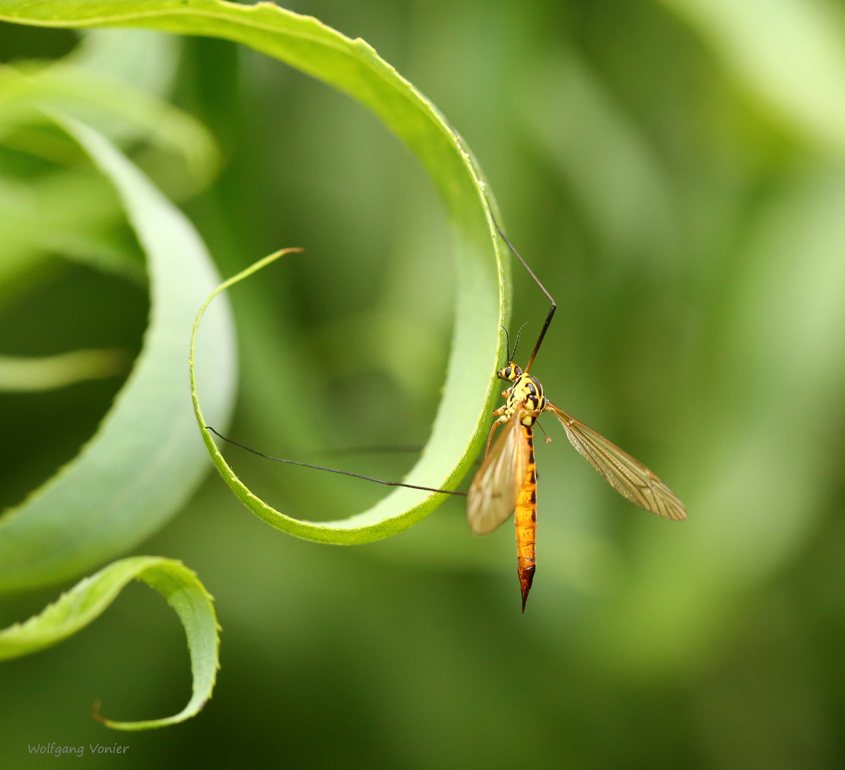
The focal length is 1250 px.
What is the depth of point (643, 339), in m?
0.123
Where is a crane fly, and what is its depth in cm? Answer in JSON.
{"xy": [520, 468], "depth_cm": 8.7}
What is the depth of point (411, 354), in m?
0.111
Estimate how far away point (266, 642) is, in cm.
11.9
